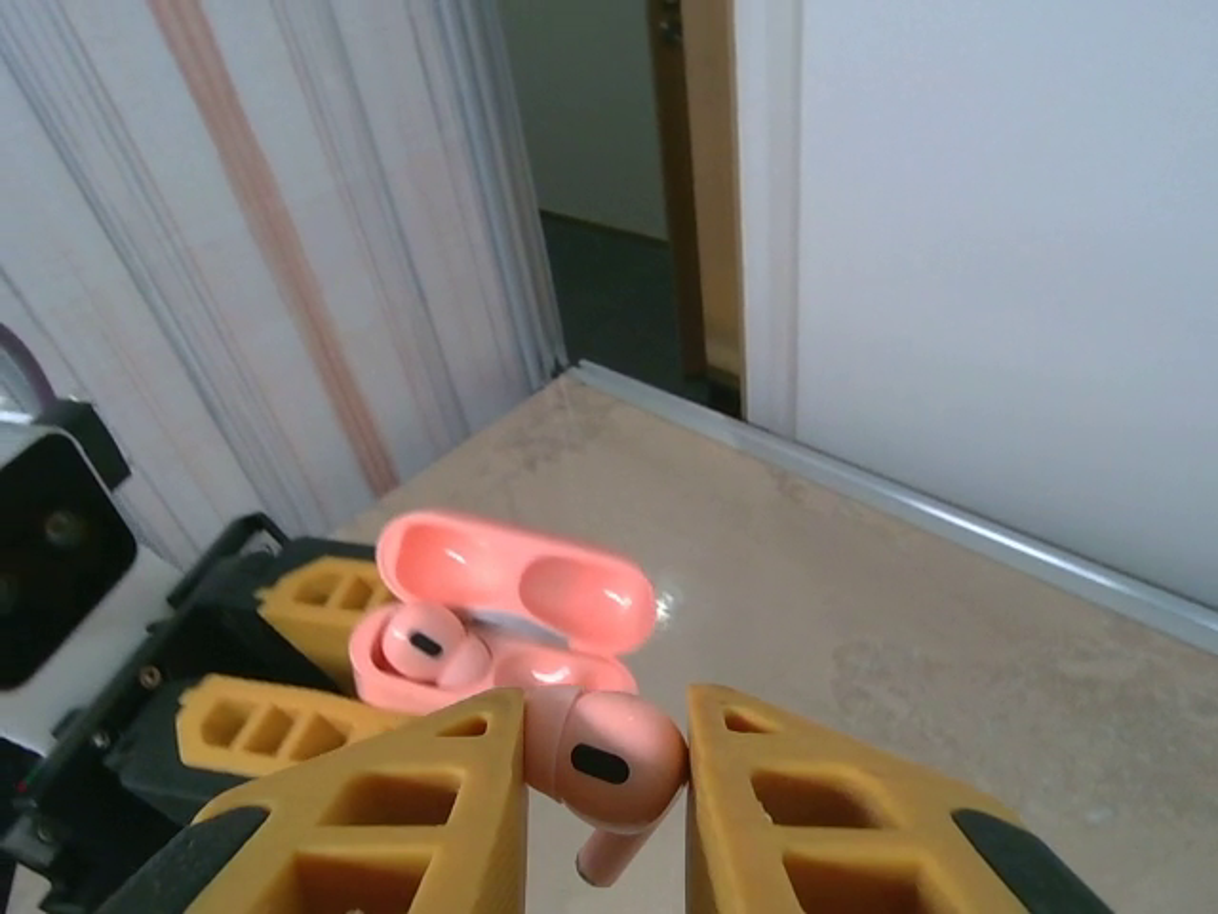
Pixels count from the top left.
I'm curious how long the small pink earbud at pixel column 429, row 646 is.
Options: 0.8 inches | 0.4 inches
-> 0.8 inches
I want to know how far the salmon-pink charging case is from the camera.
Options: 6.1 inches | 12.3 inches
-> 6.1 inches
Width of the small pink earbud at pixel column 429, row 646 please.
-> 0.6 inches.
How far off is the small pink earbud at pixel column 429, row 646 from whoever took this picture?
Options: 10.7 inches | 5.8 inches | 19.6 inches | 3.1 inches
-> 5.8 inches
